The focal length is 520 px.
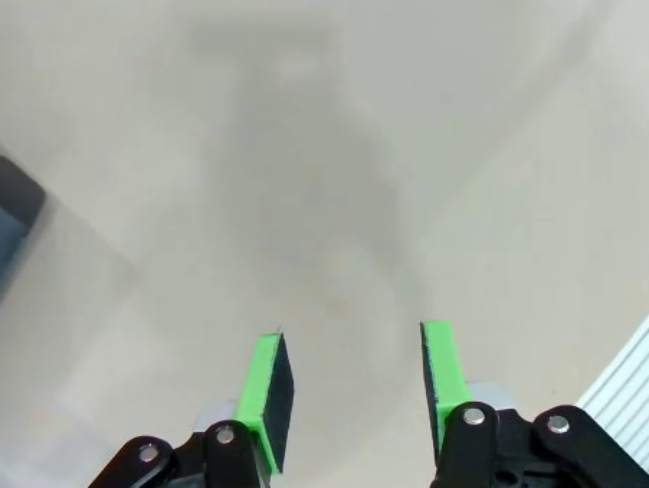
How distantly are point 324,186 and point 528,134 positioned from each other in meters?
0.14

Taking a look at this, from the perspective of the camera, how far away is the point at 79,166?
302 millimetres

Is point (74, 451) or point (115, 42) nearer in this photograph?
point (115, 42)

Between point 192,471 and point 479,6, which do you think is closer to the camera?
point 192,471

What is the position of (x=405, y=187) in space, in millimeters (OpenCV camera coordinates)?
(52, -36, 331)

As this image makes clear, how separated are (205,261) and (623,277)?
0.32 meters

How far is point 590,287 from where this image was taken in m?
0.37

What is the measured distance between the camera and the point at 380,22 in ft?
1.00

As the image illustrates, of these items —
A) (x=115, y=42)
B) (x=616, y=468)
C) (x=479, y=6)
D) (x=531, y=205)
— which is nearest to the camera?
(x=616, y=468)

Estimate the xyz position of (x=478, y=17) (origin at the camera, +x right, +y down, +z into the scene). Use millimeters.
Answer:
(101, -148, 310)

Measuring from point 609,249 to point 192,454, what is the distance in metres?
0.36

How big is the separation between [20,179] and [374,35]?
0.24 meters

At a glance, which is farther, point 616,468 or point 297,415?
point 297,415

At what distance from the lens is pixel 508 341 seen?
1.205 ft

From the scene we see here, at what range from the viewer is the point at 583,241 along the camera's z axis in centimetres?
35.6

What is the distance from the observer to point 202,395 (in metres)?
0.35

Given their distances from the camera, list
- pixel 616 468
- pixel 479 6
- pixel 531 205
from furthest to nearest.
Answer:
pixel 531 205 > pixel 479 6 > pixel 616 468

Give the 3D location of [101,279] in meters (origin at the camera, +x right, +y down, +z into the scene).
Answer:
(-0.146, 0.025, 0.321)

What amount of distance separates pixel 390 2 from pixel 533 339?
0.860 ft

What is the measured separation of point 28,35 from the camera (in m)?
0.28

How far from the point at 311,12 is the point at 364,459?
1.046 feet

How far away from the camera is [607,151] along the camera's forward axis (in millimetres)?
343

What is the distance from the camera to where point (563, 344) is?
14.77 inches
